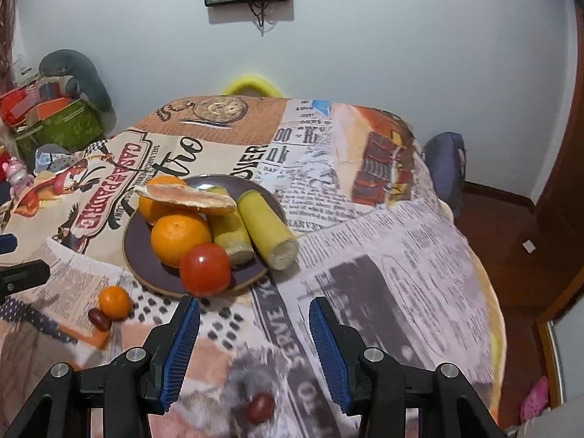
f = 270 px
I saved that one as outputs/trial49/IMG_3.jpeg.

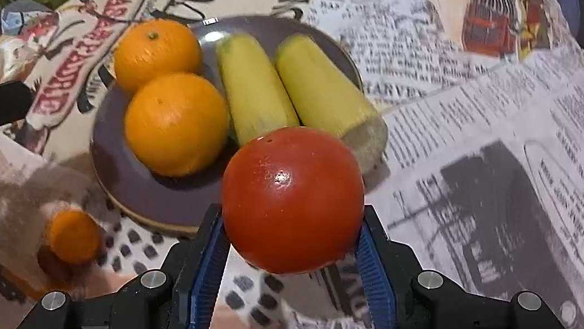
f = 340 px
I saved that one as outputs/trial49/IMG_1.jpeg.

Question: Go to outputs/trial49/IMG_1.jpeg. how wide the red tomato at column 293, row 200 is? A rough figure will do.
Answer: I'd put it at 4 cm.

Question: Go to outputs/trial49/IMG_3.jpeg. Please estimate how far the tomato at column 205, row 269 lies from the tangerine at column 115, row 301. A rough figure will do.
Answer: Somewhere around 10 cm.

